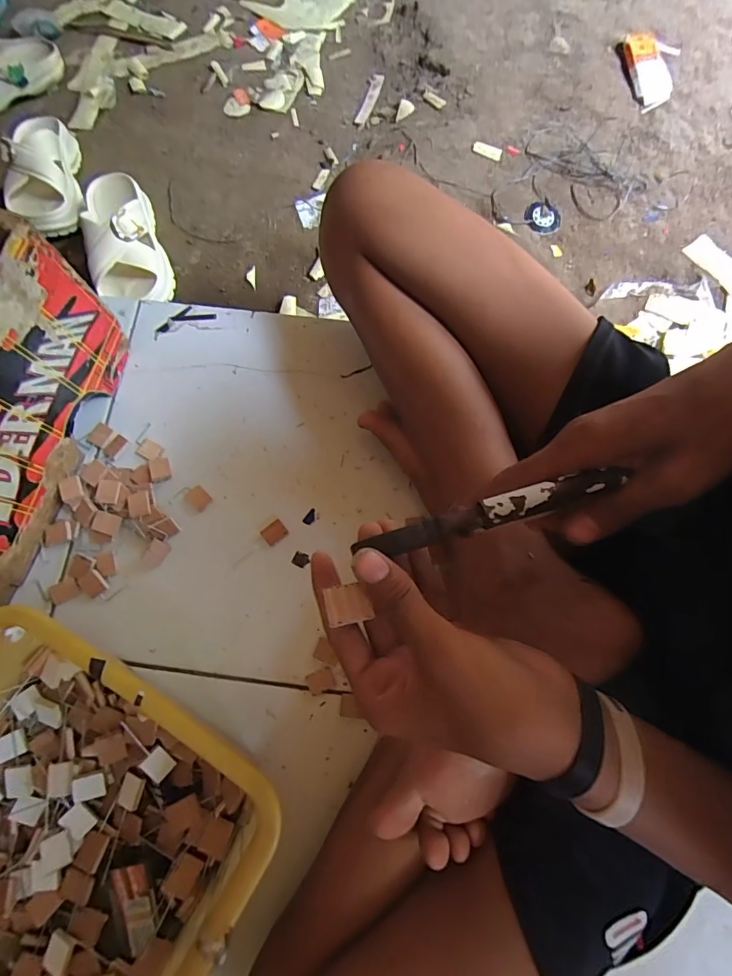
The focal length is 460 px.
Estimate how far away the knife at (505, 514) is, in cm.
24.9
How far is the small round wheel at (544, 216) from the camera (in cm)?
68.8
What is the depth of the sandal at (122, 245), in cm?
66.0
